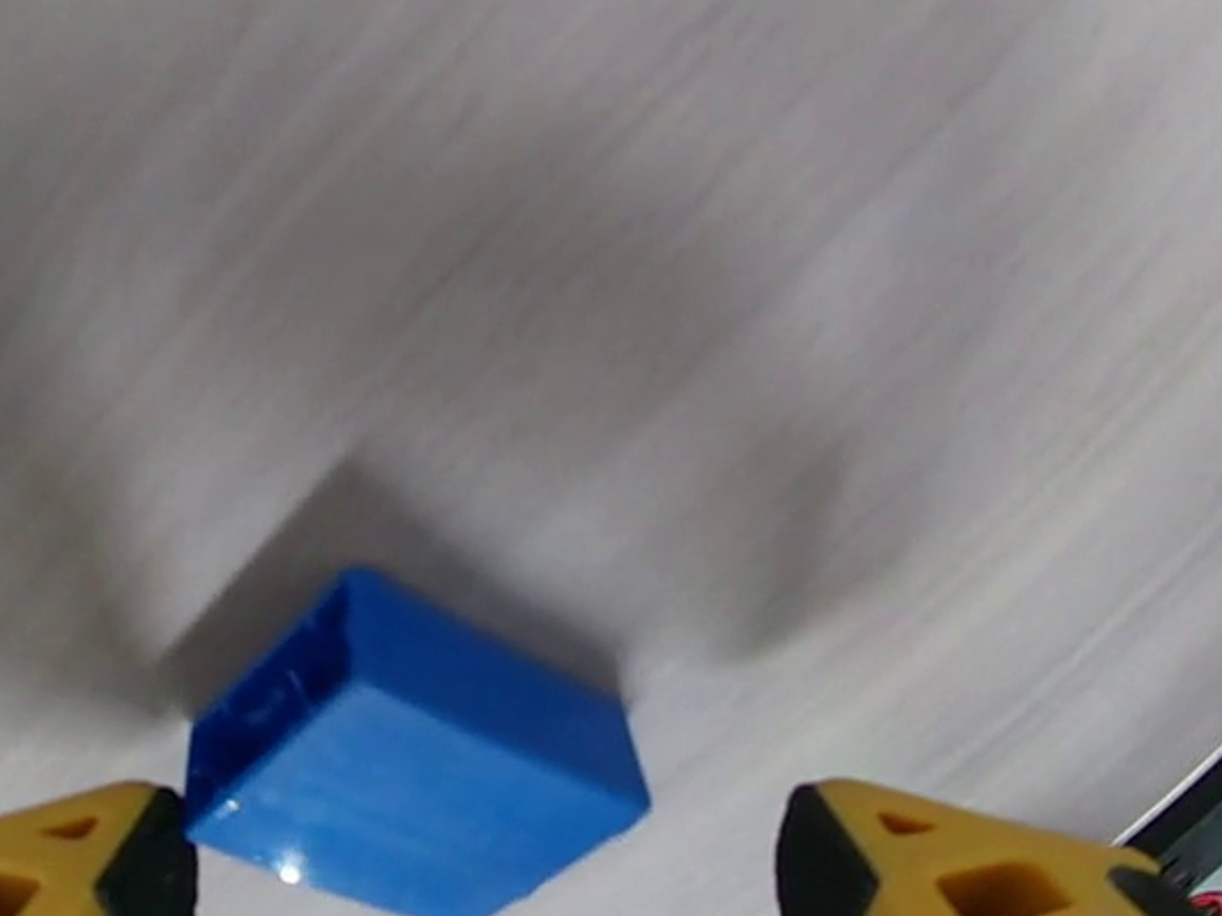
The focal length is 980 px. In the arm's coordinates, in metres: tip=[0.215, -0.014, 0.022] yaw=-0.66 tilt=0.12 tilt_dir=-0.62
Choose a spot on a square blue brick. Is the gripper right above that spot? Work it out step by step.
Square blue brick: at (399, 765)
Where the gripper would land: (526, 845)
Offset right in the picture ≈ -0.011 m
Offset up in the picture ≈ 0.018 m
Picture right, in the arm's axes = (cos(yaw), sin(yaw)) = (cos(-0.66), sin(-0.66)) = (0.790, -0.613)
Picture up, in the arm's axes = (-sin(yaw), cos(yaw)) = (0.613, 0.790)
Move = offset right * picture right + offset up * picture up = -0.011 * (0.790, -0.613) + 0.018 * (0.613, 0.790) = (0.002, 0.021) m
Target = tip + move = (0.215, -0.014) + (0.002, 0.021) = (0.217, 0.007) m
Length of the move = sqrt(0.002^2 + 0.021^2) = 0.021 m
Lined up (within 0.02 m)? 0.021 >= 0.02, so no
